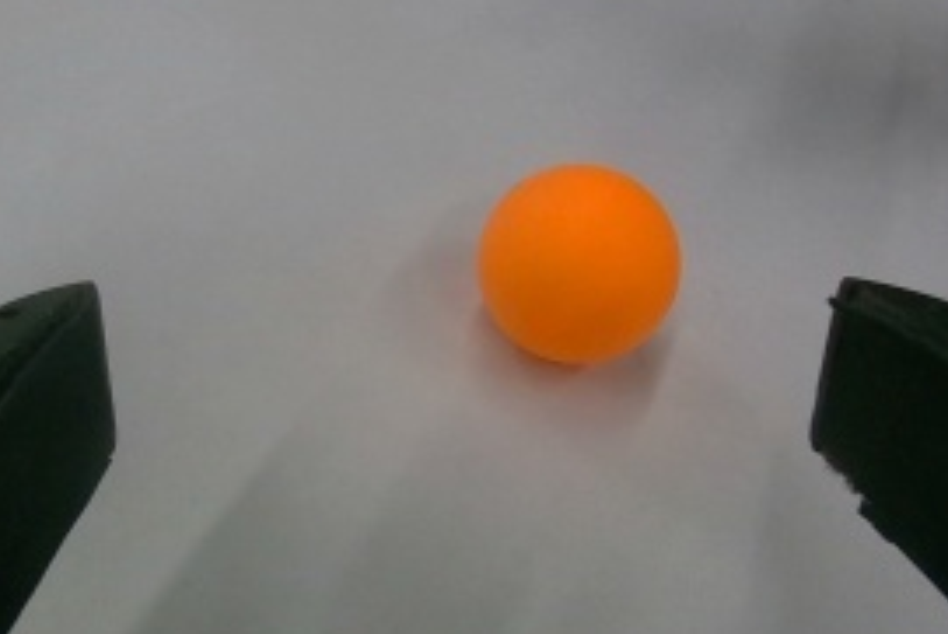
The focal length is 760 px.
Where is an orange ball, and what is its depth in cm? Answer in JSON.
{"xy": [578, 253], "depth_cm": 13.9}
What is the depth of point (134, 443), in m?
0.139
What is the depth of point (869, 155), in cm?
23.8
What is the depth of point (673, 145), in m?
0.227
